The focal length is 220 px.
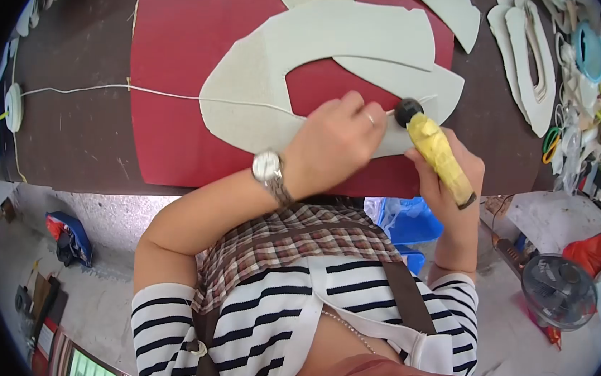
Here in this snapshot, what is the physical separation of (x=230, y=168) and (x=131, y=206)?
1241 millimetres

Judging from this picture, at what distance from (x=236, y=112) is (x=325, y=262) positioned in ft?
0.613

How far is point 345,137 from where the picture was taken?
0.604ft

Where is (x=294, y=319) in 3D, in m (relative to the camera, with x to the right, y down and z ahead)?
(-0.007, 0.118, 0.173)

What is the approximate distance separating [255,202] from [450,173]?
18.2 centimetres

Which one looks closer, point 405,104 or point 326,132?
point 326,132

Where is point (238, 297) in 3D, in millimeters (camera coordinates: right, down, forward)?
(-57, 98, 175)

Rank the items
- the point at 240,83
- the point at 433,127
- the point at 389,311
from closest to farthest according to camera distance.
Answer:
the point at 433,127 → the point at 389,311 → the point at 240,83

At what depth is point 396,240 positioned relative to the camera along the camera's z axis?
138.2 centimetres

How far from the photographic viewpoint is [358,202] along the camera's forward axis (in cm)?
50.0

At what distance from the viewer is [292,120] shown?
0.234 metres

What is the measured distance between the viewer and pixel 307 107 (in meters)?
0.229

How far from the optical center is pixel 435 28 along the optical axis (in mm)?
177

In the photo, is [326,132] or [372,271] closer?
[326,132]

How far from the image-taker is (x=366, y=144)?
0.192m

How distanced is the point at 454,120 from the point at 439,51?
108 mm

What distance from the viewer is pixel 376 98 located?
0.734 feet

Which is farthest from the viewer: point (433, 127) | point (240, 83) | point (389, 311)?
point (240, 83)

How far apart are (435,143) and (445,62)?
0.144m

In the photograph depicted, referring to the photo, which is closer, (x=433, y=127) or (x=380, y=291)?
(x=433, y=127)

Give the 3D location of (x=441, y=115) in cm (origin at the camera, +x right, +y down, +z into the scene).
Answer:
(18.4, -9.6, 23.6)

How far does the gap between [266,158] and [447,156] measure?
0.554ft

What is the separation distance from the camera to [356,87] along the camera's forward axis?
218mm
